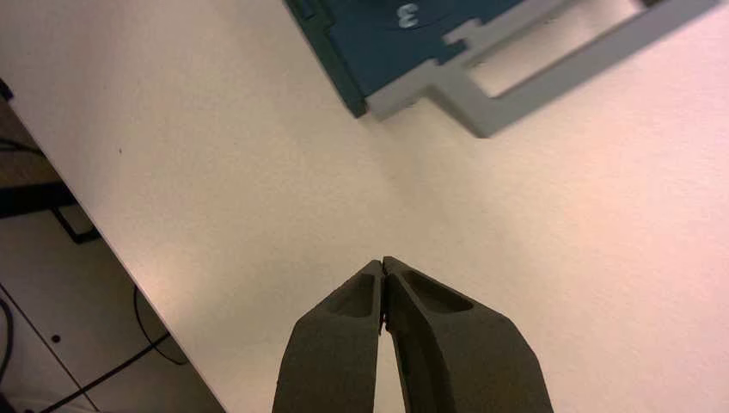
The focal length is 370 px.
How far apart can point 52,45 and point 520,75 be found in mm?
335

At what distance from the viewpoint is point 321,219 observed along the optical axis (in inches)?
10.76

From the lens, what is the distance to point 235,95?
262 mm

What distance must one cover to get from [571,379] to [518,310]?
72 mm

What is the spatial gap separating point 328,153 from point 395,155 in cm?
4.8

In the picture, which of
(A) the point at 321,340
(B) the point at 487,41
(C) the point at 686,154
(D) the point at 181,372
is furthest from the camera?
(D) the point at 181,372

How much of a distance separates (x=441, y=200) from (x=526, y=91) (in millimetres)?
106

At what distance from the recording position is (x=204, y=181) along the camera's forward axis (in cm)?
27.5

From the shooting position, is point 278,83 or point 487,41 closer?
point 487,41

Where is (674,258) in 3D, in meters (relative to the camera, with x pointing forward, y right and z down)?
(0.260, 0.226, 0.036)

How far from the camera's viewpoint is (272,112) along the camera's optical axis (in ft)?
0.86

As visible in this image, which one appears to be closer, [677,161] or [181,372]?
[677,161]

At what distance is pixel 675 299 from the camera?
0.27 m

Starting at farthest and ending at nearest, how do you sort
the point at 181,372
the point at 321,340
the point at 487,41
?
the point at 181,372, the point at 487,41, the point at 321,340

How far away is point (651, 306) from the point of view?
0.27m

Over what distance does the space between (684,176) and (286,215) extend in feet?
0.92

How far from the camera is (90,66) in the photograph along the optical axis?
26.6cm

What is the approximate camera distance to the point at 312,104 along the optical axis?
25.9 centimetres

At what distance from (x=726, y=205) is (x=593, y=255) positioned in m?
0.09

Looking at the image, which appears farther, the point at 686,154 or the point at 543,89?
the point at 686,154

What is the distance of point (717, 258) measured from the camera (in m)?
0.26

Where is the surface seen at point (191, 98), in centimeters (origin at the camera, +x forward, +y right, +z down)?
(26.4, -12.2, -8.0)

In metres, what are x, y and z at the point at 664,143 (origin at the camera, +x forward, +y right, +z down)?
(0.246, 0.208, -0.044)
